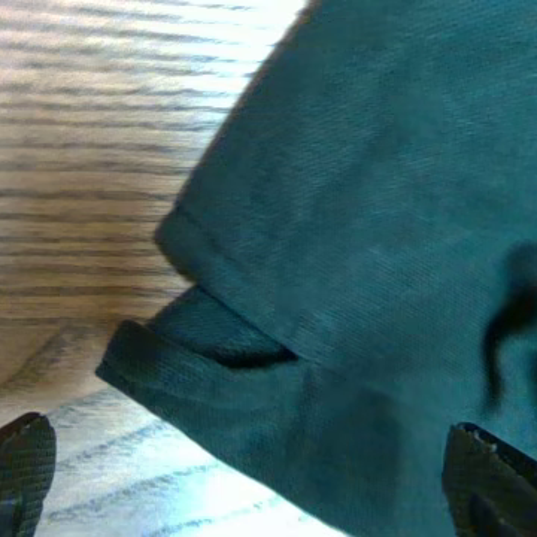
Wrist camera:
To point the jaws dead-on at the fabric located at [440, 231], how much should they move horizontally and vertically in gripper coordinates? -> 4.4 centimetres to the right; 3.1 centimetres up
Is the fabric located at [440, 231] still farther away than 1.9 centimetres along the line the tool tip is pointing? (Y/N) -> Y
